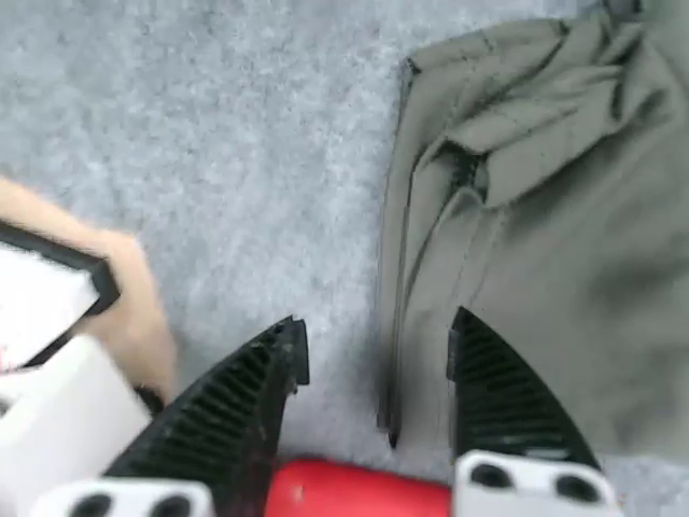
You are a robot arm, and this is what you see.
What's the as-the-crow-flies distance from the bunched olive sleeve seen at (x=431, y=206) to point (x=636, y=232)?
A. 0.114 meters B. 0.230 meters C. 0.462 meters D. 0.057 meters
D
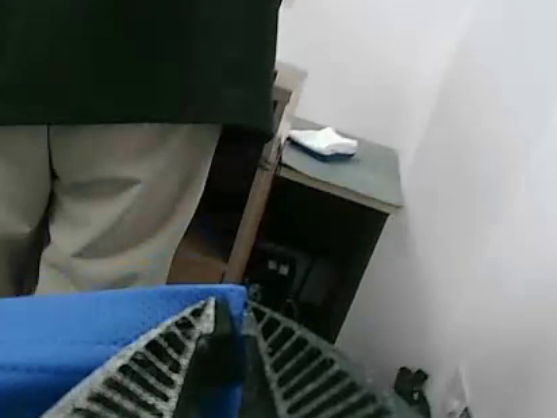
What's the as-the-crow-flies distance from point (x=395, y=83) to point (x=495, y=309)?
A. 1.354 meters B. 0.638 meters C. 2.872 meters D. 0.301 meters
B
